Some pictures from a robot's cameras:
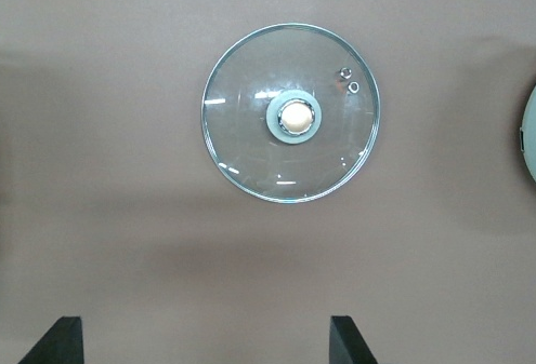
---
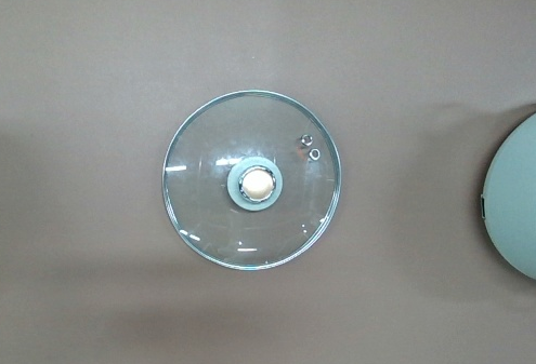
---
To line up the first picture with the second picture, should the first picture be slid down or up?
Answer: Down
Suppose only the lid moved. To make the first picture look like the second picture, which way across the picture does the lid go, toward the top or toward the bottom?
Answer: Toward the bottom
